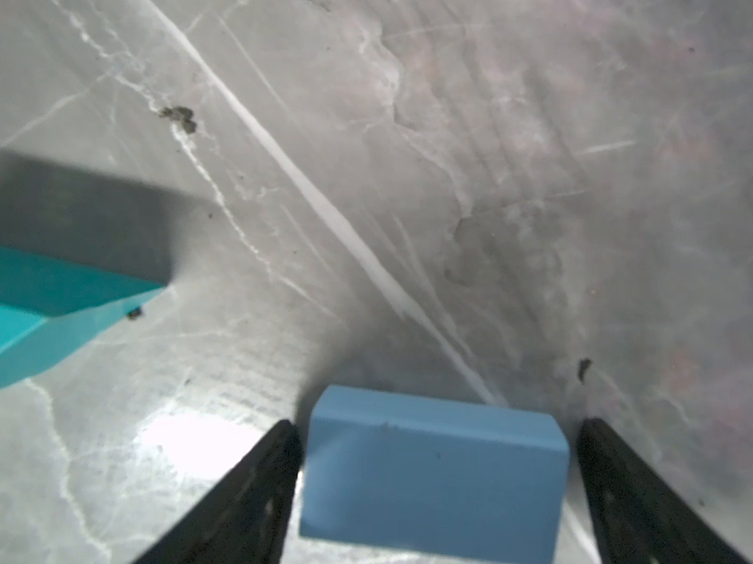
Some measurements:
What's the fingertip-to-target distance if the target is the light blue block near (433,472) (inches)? approx. 0.7 inches
